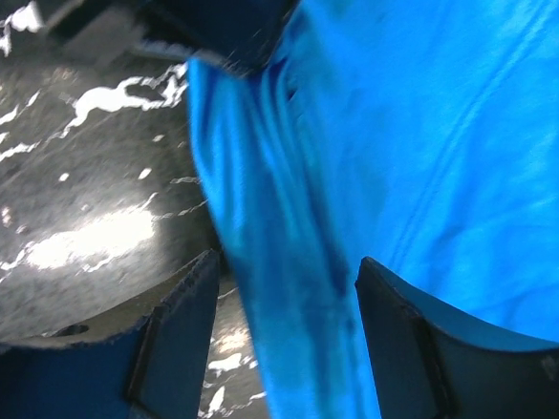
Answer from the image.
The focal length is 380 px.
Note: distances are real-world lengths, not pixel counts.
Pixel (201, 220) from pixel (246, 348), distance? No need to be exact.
0.06m.

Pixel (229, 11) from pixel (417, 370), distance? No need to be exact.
0.09m.

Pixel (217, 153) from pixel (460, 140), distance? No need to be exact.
0.11m.

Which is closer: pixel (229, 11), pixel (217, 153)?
Pixel (229, 11).

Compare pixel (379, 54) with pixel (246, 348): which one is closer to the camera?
Pixel (379, 54).

